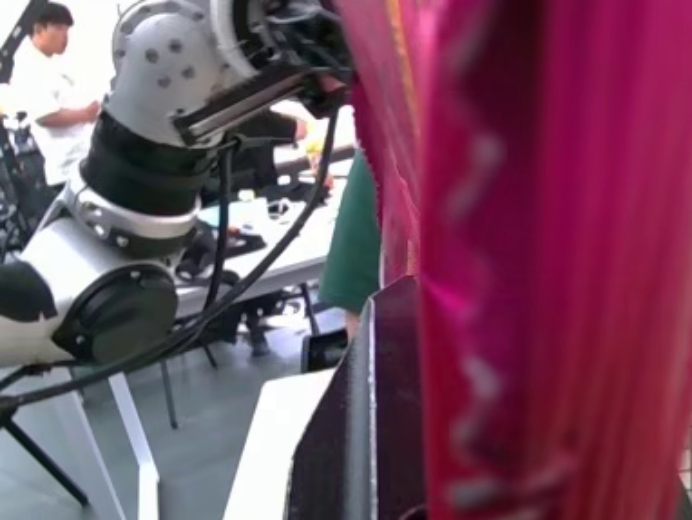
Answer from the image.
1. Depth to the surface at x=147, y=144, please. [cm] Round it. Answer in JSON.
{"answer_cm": 33}
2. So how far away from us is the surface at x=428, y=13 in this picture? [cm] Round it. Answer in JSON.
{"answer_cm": 5}
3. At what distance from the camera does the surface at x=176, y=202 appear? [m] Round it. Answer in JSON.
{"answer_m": 0.35}
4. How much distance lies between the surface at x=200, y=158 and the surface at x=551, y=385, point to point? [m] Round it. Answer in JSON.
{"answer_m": 0.30}
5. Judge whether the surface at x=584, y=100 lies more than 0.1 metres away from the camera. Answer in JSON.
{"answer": false}
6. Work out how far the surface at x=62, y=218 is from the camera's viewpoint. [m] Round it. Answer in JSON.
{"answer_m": 0.36}
